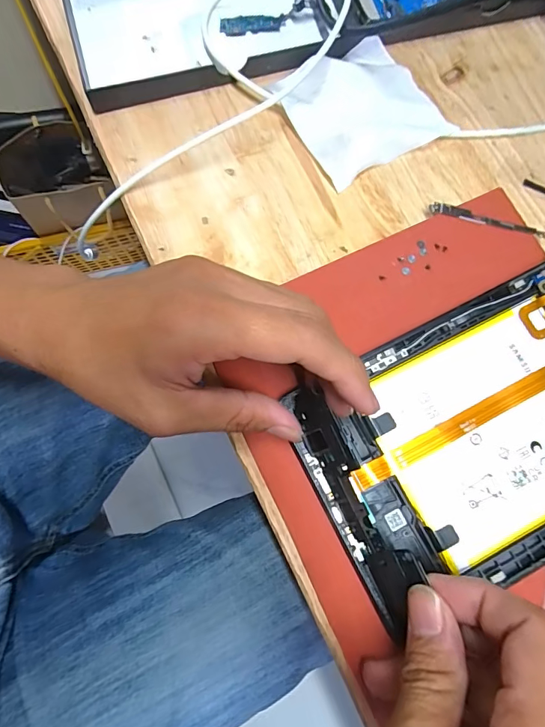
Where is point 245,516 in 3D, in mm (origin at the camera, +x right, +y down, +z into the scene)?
(-19, 108, 300)

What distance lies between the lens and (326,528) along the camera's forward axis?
0.201 m

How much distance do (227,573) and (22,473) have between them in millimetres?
196

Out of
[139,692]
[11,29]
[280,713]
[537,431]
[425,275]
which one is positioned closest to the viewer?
[537,431]

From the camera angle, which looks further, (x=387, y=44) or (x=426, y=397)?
(x=387, y=44)

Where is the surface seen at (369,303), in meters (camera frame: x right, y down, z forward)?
(0.053, -0.033, 0.230)

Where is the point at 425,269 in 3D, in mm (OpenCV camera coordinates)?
(85, -53, 234)

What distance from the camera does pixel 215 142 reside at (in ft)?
0.834

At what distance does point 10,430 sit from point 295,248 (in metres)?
0.263

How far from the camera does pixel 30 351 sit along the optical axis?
0.178 metres

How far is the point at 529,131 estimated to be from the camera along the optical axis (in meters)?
0.261

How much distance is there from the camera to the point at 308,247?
0.793ft

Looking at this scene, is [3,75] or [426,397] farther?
[3,75]

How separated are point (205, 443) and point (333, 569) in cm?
81.2

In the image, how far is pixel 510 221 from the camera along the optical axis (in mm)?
241

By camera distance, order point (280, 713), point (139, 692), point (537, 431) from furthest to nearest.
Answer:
1. point (280, 713)
2. point (139, 692)
3. point (537, 431)

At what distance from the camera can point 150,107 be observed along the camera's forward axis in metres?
0.262

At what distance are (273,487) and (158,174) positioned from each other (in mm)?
195

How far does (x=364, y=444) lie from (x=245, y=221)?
0.142m

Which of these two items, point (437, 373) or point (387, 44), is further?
point (387, 44)

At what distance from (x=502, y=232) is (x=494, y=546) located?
0.167m

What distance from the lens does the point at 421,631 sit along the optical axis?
0.539 feet

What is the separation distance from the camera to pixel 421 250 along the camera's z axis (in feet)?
0.769
